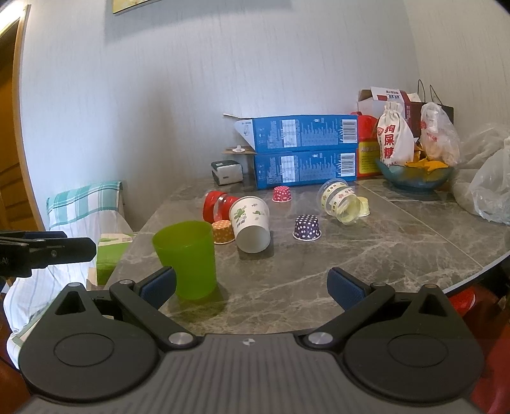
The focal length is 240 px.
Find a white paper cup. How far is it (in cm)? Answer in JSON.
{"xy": [248, 214], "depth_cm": 36.2}
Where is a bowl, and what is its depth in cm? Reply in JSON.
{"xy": [402, 177], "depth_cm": 50.5}
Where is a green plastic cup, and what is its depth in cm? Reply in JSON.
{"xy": [193, 249], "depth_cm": 24.4}
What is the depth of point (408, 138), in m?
0.512
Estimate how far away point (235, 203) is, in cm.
40.2
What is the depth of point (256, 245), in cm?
35.5
